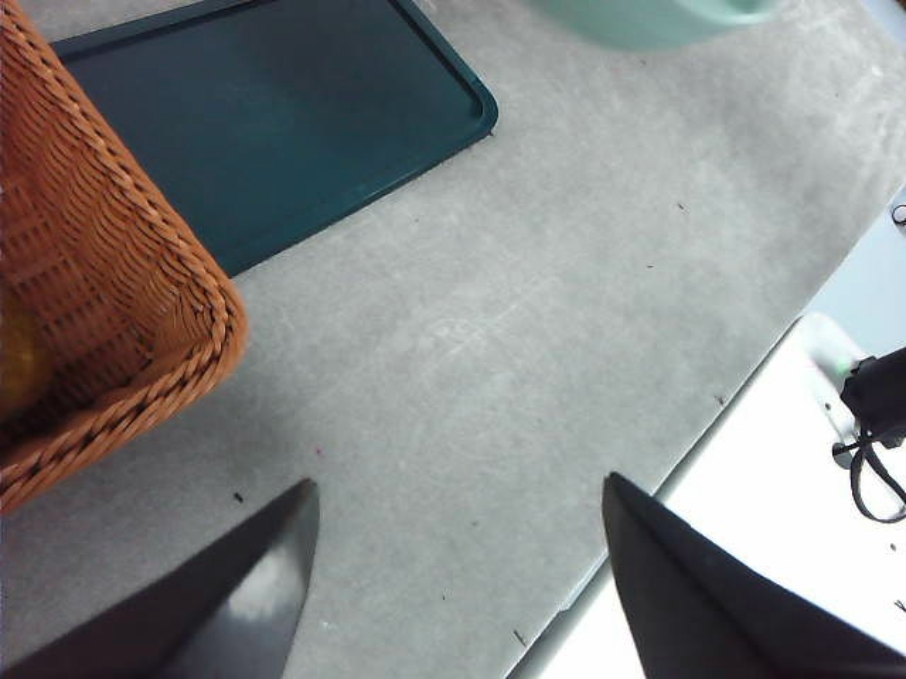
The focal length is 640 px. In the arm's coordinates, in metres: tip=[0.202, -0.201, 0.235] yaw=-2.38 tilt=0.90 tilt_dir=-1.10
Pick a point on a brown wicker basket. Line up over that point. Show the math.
Brown wicker basket: at (136, 310)
Going straight down, the gripper lands at: (314, 611)
Offset right in the picture ≈ -0.100 m
Offset up in the picture ≈ 0.126 m
Picture right, in the arm's axes = (cos(yaw), sin(yaw)) = (cos(-2.38), sin(-2.38)) = (-0.724, -0.690)
Picture up, in the arm's axes = (-sin(yaw), cos(yaw)) = (0.690, -0.724)
Move = offset right · picture right + offset up · picture up = -0.100 · (-0.724, -0.690) + 0.126 · (0.690, -0.724) = (0.159, -0.022) m
Target = tip + move = (0.202, -0.201) + (0.159, -0.022) = (0.361, -0.223) m
Distance to move = √(0.159² + (-0.022)²) = 0.161 m
Already lined up (within 0.02 m)? 0.161 ≥ 0.02, so no
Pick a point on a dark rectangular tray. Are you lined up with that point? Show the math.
Dark rectangular tray: at (275, 113)
Going straight down, the gripper lands at: (314, 611)
Offset right in the picture ≈ -0.056 m
Offset up in the picture ≈ 0.280 m
Picture right, in the arm's axes = (cos(yaw), sin(yaw)) = (cos(-2.38), sin(-2.38)) = (-0.724, -0.690)
Picture up, in the arm's axes = (-sin(yaw), cos(yaw)) = (0.690, -0.724)
Move = offset right · picture right + offset up · picture up = -0.056 · (-0.724, -0.690) + 0.280 · (0.690, -0.724) = (0.234, -0.164) m
Target = tip + move = (0.202, -0.201) + (0.234, -0.164) = (0.436, -0.365) m
Distance to move = √(0.234² + (-0.164)²) = 0.286 m
Lined up (within 0.02 m)? 0.286 ≥ 0.02, so no
